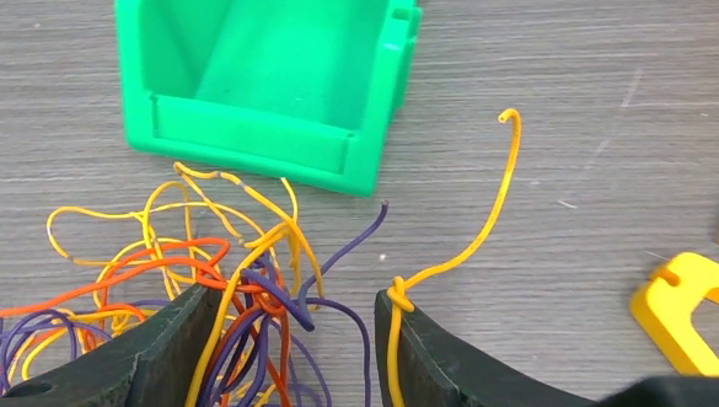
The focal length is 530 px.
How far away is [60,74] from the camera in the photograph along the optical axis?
0.297 metres

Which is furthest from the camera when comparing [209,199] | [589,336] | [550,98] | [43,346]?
[550,98]

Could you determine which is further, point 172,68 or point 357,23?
point 357,23

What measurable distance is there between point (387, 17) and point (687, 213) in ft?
0.584

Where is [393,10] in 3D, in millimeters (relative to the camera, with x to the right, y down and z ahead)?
(13, -77, 219)

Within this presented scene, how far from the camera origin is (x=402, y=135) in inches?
11.32

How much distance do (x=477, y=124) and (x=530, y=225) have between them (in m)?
0.061

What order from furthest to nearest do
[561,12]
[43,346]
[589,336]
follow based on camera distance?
[561,12] > [589,336] > [43,346]

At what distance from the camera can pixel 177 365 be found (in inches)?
3.71

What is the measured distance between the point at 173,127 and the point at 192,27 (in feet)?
0.208

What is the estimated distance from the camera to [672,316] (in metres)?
0.237

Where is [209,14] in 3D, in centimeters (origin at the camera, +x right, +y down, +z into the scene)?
(-8.2, -10.3, 28.9)

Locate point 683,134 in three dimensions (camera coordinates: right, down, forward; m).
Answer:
(0.166, -0.035, 0.293)

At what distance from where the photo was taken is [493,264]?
26.0cm

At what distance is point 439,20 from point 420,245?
0.457 ft

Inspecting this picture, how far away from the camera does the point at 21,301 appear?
0.793 ft

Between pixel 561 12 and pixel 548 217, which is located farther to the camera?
pixel 561 12

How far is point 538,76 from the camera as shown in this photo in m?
0.305

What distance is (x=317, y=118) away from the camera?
287 millimetres

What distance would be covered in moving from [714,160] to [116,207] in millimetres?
306

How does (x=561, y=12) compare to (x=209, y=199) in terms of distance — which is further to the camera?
(x=561, y=12)

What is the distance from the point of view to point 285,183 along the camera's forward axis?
0.273m

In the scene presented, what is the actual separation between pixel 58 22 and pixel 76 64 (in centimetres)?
3.6
